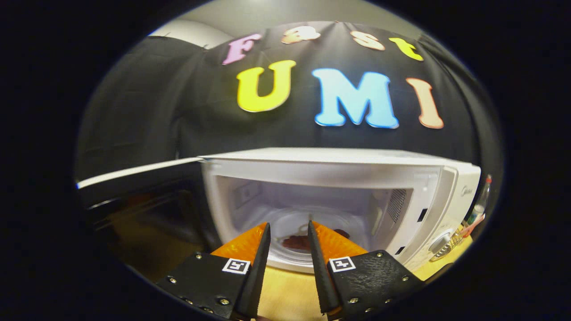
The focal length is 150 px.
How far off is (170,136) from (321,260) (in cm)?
96.8

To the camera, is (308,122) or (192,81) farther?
(192,81)

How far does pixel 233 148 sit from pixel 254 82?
1.203 ft

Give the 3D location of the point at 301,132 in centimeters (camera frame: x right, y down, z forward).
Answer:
(4.4, -14.2, 52.4)

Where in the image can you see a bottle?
[481, 205]

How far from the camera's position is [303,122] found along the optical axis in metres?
0.519

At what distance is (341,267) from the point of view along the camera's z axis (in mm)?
61

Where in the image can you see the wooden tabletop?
(285,294)

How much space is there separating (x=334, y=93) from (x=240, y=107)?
16.08 inches

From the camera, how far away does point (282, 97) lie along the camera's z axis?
53.3cm

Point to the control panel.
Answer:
[439, 243]

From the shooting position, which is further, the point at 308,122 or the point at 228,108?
the point at 228,108

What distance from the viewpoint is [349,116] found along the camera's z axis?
471 mm

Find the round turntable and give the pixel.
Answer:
(290, 223)

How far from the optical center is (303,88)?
1.662ft

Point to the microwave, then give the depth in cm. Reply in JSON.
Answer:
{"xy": [339, 178], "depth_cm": 11.7}

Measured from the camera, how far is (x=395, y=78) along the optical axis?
1.287ft

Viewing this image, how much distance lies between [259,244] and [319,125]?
487mm

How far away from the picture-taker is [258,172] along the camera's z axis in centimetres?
14.5

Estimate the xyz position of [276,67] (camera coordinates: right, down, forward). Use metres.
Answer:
(-0.063, -0.522, 0.528)

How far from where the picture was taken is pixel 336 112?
48.2 centimetres

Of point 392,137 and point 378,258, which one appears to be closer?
point 378,258

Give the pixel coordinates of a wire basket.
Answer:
(455,236)
